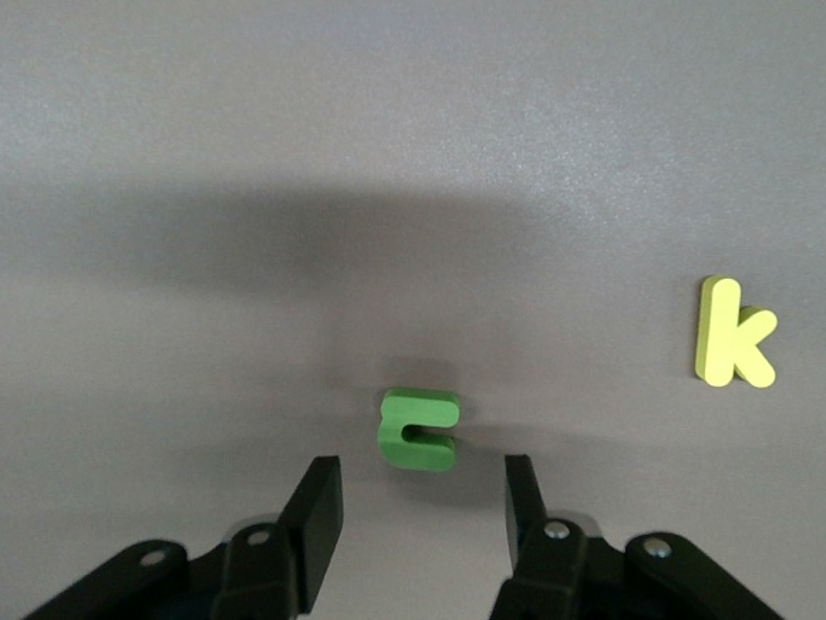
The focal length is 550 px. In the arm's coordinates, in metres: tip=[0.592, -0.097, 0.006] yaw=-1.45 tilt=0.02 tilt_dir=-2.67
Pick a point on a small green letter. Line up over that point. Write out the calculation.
Small green letter: at (408, 407)
Spot straight below the gripper: (422, 472)
Gap right in the image ~ -0.003 m
Gap up in the image ~ 0.022 m
Image right, in the arm's axes = (cos(yaw), sin(yaw)) = (cos(-1.45), sin(-1.45)) = (0.121, -0.993)
Image up, in the arm's axes = (-sin(yaw), cos(yaw)) = (0.993, 0.121)
Move = gap right * image right + gap up * image up = -0.003 * (0.121, -0.993) + 0.022 * (0.993, 0.121) = (0.021, 0.006) m
Target = tip + move = (0.592, -0.097) + (0.021, 0.006) = (0.613, -0.091) m
Distance to move = sqrt(0.021**2 + 0.006**2) = 0.022 m
Already lined up (within 0.02 m)? 0.022 >= 0.02, so no
